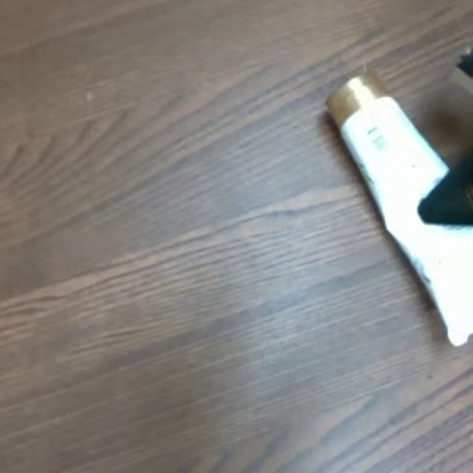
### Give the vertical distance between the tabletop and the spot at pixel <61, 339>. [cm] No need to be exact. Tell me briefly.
It's 0 cm up.

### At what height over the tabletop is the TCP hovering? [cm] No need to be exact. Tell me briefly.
I'd estimate 38 cm.

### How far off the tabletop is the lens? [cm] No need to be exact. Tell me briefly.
It's 48 cm up.

